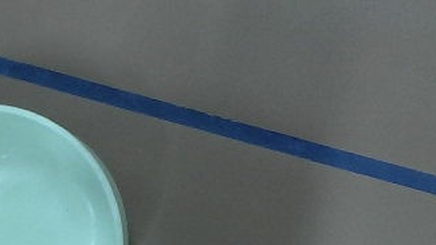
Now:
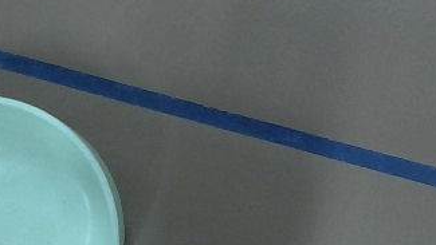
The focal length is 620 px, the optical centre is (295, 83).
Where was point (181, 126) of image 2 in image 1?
[185, 134]
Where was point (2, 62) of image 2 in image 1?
[6, 69]
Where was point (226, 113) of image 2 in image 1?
[229, 121]
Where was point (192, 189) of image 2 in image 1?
[195, 197]
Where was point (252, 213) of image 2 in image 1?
[255, 221]
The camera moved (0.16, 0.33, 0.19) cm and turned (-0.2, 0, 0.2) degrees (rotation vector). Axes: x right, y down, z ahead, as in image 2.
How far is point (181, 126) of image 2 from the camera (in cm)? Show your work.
In image 1: (185, 134)
Lens distortion: small
Without the rotation = (185, 134) rotated by (0.2, 0, -0.2) degrees = (185, 132)
Disparity in y = 132 − 126 = 6 px, too small to triangulate
Depth ≈ 33.7 cm
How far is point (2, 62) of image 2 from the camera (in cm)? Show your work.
In image 1: (6, 69)
Lens distortion: small
Without the rotation = (6, 69) rotated by (0.2, 0, -0.2) degrees = (6, 68)
Disparity in y = 68 − 62 = 6 px, too small to triangulate
Depth ≈ 34.4 cm
